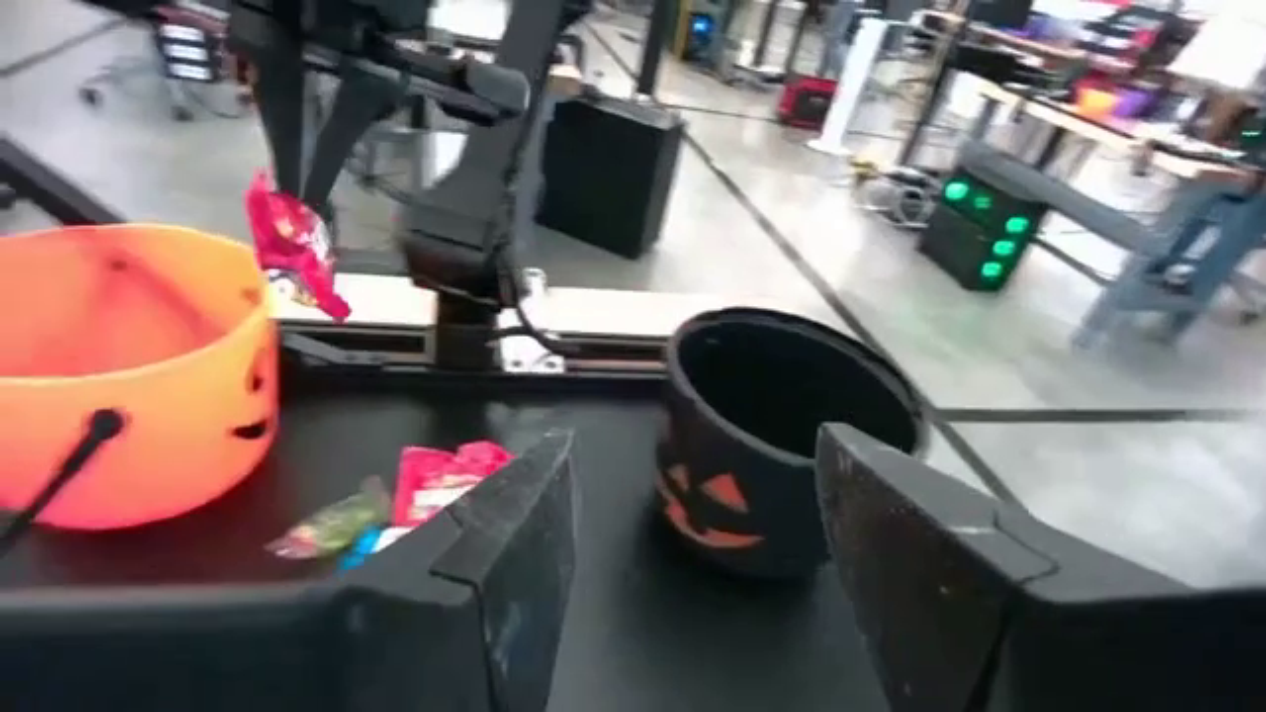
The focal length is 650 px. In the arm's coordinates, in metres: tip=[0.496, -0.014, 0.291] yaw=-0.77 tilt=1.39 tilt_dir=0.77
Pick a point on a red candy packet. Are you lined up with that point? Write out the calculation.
Red candy packet: at (287, 228)
Spot straight below the gripper: below the picture
Offset right in the picture: about -0.156 m
Offset up in the picture: about 0.188 m
Picture right, in the arm's axes = (cos(yaw), sin(yaw)) = (cos(-0.77), sin(-0.77)) = (0.718, -0.696)
Picture up, in the arm's axes = (-sin(yaw), cos(yaw)) = (0.696, 0.718)
Move = offset right * picture right + offset up * picture up = -0.156 * (0.718, -0.696) + 0.188 * (0.696, 0.718) = (0.019, 0.244) m
New position = tip + move = (0.496, -0.014) + (0.019, 0.244) = (0.515, 0.230) m
Length of the move = sqrt(0.019^2 + 0.244^2) = 0.245 m
Lined up (within 0.02 m)? 0.245 >= 0.02, so no
